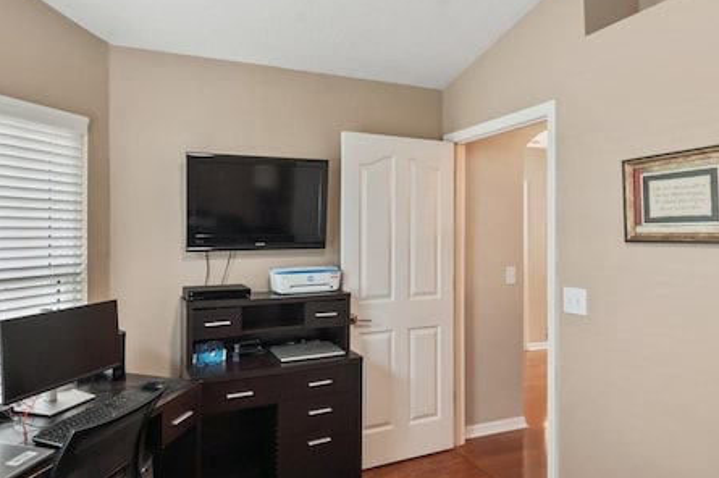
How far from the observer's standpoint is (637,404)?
2026 millimetres

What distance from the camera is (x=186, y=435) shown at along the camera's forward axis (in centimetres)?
208

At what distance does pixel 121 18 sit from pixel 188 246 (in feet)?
3.95

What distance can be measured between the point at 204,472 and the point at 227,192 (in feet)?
5.26

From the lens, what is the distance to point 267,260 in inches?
108

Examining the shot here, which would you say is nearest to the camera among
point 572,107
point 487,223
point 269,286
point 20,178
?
point 20,178

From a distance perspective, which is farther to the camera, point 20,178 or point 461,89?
point 461,89

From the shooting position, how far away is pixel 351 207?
110 inches

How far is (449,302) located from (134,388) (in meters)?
1.98

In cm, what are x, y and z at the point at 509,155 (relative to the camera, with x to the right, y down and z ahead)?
(110, -62, 338)

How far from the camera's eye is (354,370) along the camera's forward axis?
2.52m

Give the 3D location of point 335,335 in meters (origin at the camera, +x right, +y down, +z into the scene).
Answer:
(-0.16, 0.60, 2.82)

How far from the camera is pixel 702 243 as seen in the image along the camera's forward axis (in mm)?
1787

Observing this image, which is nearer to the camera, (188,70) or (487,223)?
(188,70)

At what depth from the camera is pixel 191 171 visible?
7.90ft

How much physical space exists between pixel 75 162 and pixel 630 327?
2748mm

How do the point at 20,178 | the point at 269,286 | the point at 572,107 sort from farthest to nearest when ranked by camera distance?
the point at 269,286
the point at 572,107
the point at 20,178

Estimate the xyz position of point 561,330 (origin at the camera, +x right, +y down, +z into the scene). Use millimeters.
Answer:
(1015, 461, 2356)

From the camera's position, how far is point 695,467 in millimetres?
1822

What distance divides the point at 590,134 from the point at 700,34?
21.2 inches

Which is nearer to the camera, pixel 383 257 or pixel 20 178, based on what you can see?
pixel 20 178

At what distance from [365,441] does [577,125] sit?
2.16 metres

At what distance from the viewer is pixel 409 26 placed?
100 inches
